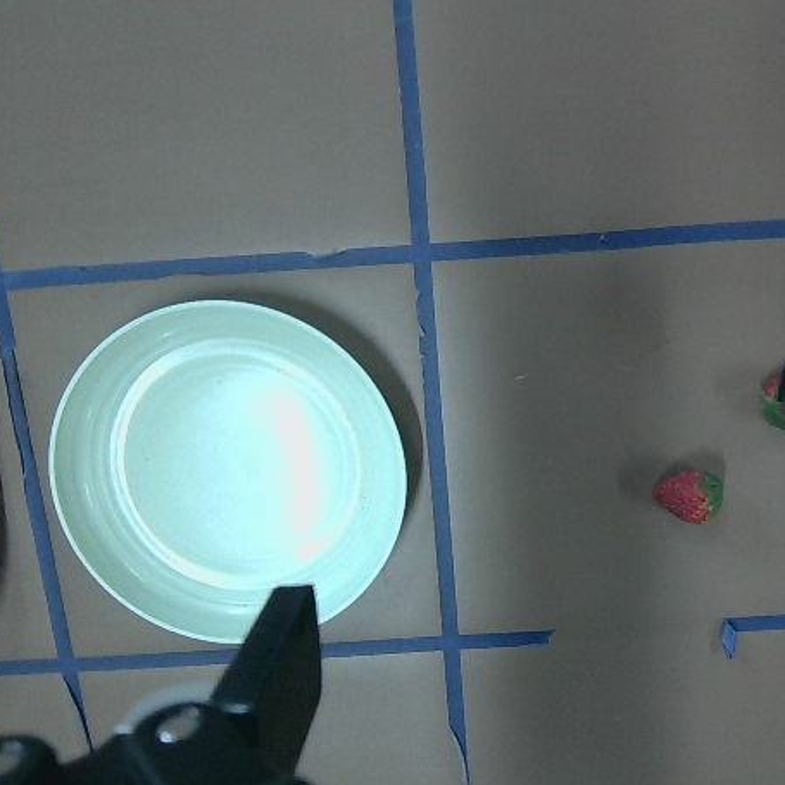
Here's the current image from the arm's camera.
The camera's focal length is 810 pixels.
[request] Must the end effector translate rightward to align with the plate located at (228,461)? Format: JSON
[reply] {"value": false}
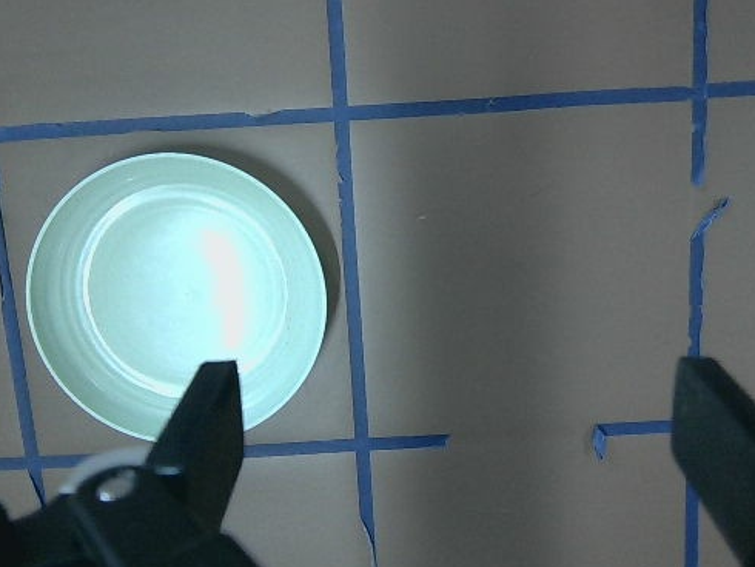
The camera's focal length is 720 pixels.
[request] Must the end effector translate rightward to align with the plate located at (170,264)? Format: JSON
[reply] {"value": false}
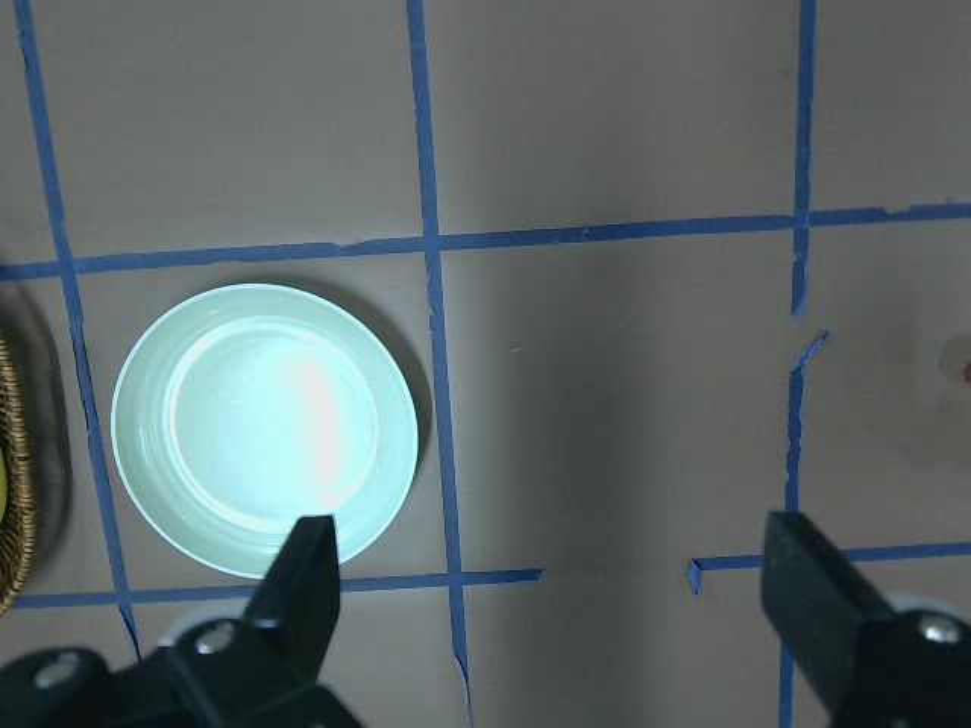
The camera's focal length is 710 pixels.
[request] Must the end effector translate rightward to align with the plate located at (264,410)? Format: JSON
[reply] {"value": false}
